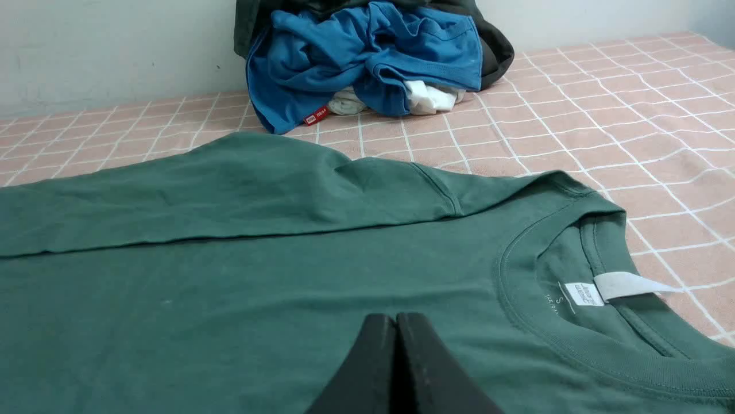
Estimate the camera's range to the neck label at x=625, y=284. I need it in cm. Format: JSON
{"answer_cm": 33.9}
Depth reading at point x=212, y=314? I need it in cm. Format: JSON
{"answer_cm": 35.9}
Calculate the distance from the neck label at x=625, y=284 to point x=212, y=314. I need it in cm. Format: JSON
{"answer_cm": 27.6}
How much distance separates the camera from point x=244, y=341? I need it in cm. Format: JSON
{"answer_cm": 33.5}
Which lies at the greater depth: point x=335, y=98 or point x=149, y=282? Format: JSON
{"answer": "point x=335, y=98"}
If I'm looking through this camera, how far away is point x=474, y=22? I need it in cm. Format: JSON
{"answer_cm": 61.8}
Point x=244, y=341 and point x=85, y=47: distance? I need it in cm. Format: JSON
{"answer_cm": 58.0}
